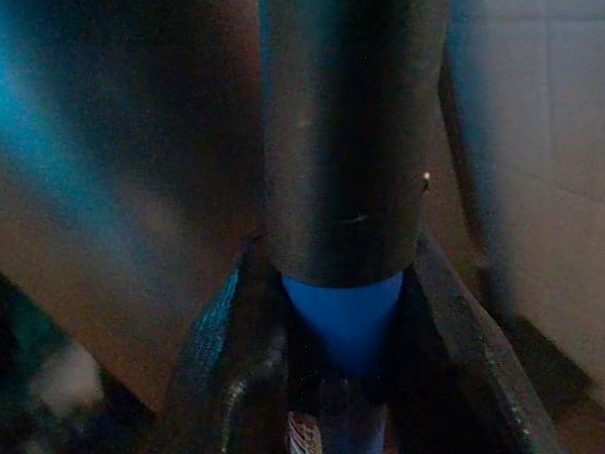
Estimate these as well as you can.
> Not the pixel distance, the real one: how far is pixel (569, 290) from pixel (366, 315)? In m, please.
Best guess: 0.758m.
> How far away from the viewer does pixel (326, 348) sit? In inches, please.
It's 2.6in away.
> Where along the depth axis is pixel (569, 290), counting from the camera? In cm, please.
68.0cm, roughly.
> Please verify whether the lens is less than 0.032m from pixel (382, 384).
Nope.
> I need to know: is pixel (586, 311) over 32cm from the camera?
Yep.
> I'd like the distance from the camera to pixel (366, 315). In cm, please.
It's about 6.5cm away.
